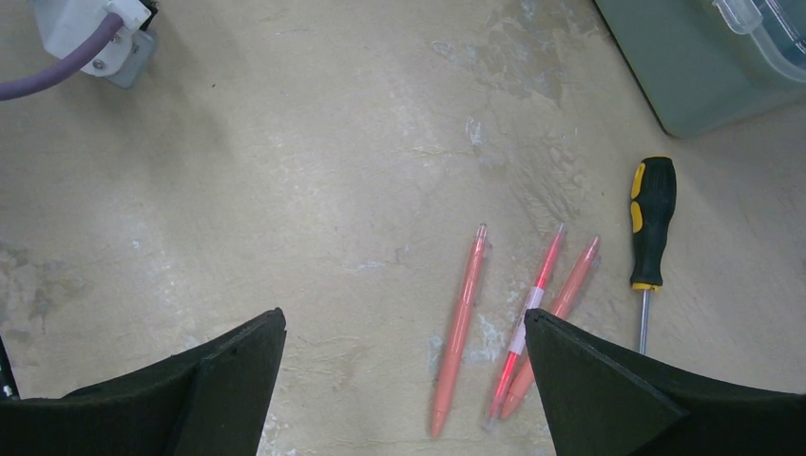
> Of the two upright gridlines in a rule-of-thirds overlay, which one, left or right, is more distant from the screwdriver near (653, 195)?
left
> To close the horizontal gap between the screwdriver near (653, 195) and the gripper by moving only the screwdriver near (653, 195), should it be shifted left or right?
left
